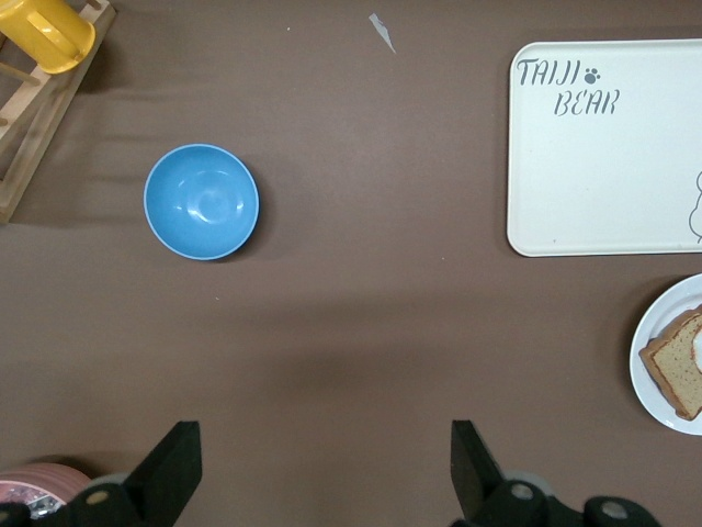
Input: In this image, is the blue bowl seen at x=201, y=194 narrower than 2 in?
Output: nope
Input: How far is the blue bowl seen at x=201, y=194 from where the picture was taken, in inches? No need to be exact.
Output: 21 in
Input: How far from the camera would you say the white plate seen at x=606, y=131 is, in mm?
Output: 541 mm
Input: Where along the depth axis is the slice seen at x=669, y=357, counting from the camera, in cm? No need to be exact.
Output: 54 cm
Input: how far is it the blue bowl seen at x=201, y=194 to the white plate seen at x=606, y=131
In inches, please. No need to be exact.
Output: 21 in
